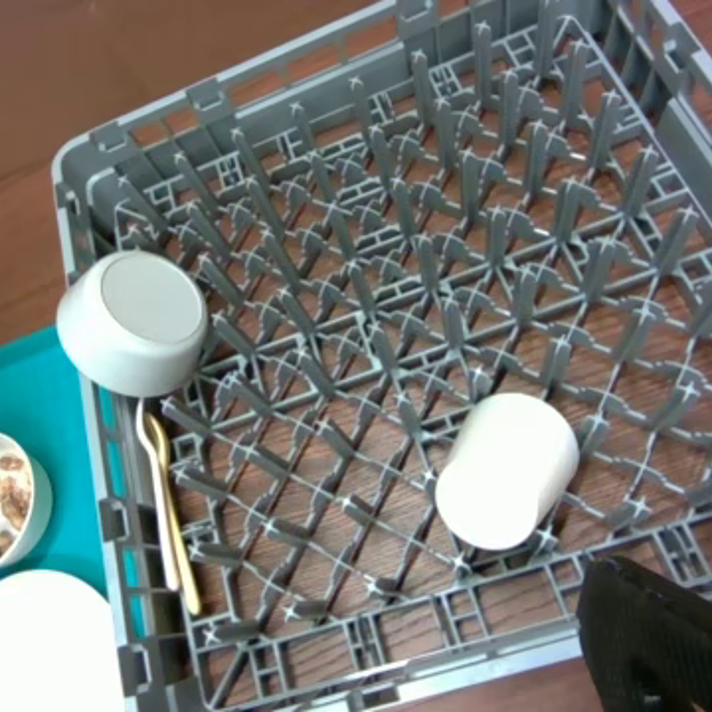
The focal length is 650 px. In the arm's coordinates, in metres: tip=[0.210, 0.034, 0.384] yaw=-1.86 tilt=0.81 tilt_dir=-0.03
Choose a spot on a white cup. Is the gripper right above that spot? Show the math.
White cup: pixel (507, 475)
Where the gripper would land: (431, 587)
Error right in the picture: about 0.052 m
Error up in the picture: about 0.057 m
Picture right, in the arm's axes = (cos(yaw), sin(yaw)) = (cos(-1.86), sin(-1.86)) = (-0.285, -0.958)
Picture up, in the arm's axes = (-sin(yaw), cos(yaw)) = (0.958, -0.285)
Move = error right * picture right + error up * picture up = 0.052 * (-0.285, -0.958) + 0.057 * (0.958, -0.285) = (0.040, -0.066) m
Goal = tip + move = (0.210, 0.034) + (0.040, -0.066) = (0.250, -0.032) m
Distance to move = sqrt(0.040^2 + (-0.066)^2) = 0.077 m
Lined up (within 0.02 m)? 0.077 >= 0.02, so no
